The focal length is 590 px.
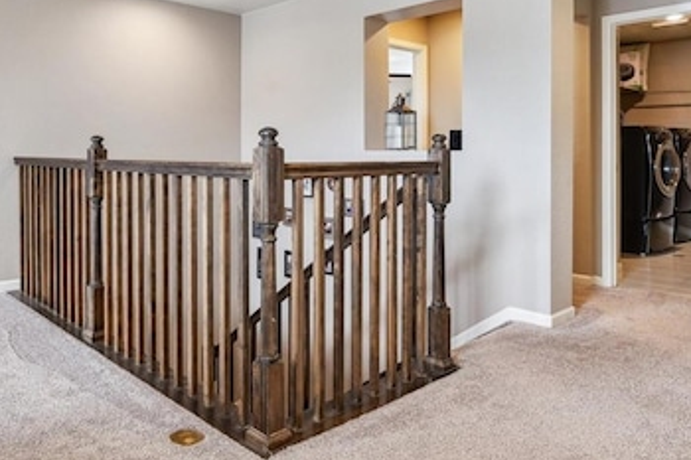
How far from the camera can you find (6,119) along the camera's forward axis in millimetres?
3927

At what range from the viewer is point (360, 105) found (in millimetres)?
4567

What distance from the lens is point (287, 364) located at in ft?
7.85

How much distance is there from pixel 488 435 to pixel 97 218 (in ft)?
7.39

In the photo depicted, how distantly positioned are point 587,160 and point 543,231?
55.5 inches

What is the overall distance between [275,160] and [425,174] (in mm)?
934

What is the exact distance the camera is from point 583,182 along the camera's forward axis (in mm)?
4695

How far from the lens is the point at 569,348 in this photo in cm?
324

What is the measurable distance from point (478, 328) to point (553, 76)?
1.61m

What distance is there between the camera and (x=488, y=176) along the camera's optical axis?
380 centimetres

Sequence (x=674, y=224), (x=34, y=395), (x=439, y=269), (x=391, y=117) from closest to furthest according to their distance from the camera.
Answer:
(x=34, y=395), (x=439, y=269), (x=391, y=117), (x=674, y=224)

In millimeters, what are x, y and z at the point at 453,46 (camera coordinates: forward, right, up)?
(5274, 949, 1663)

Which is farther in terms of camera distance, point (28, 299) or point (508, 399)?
point (28, 299)

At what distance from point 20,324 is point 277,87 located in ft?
9.57

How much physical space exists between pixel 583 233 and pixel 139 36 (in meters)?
3.87

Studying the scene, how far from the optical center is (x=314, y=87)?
4.87 meters

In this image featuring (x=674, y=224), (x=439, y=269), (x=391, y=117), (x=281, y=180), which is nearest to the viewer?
(x=281, y=180)

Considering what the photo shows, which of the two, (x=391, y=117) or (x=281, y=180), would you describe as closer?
(x=281, y=180)

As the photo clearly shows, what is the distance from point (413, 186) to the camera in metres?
2.70

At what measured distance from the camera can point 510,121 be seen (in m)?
3.65

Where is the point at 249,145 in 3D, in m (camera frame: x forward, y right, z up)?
(5.46, -0.92, 0.82)

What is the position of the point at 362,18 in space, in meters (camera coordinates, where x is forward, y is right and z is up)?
(4.41, 0.12, 1.64)
